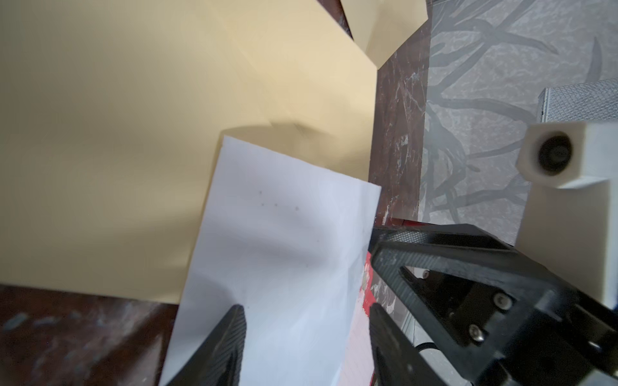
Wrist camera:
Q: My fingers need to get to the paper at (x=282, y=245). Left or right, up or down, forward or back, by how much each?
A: Left: 14 millimeters, then up: 11 millimeters, then forward: 29 millimeters.
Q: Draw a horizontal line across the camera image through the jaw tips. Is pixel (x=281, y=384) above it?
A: No.
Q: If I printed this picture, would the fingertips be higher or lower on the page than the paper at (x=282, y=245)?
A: Lower.
